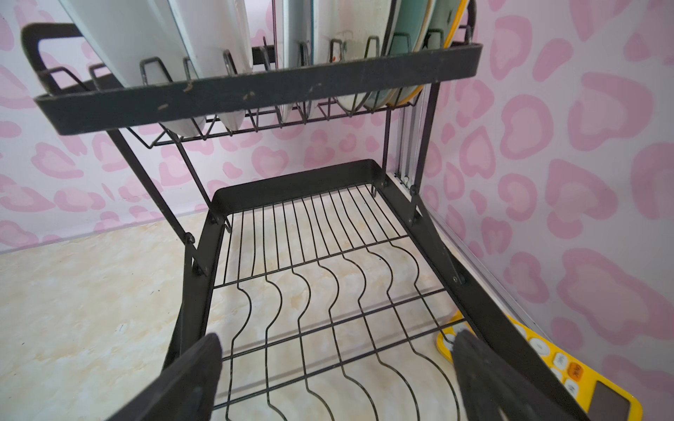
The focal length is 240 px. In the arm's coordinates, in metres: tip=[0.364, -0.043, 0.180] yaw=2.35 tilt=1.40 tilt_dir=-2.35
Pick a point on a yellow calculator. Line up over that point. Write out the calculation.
Yellow calculator: at (569, 375)
Where the gripper would land: below the picture
Offset right in the picture ≈ 0.194 m
Offset up in the picture ≈ 0.037 m
Picture right, in the arm's axes = (cos(yaw), sin(yaw)) = (cos(2.35), sin(2.35)) = (-0.703, 0.711)
Picture up, in the arm's axes = (-sin(yaw), cos(yaw)) = (-0.711, -0.703)
Move = offset right · picture right + offset up · picture up = 0.194 · (-0.703, 0.711) + 0.037 · (-0.711, -0.703) = (-0.163, 0.112) m
New position = tip + move = (0.364, -0.043) + (-0.163, 0.112) = (0.201, 0.069) m
Distance to move = √((-0.163)² + 0.112²) = 0.198 m
Already lined up (within 0.02 m)? 0.198 ≥ 0.02, so no
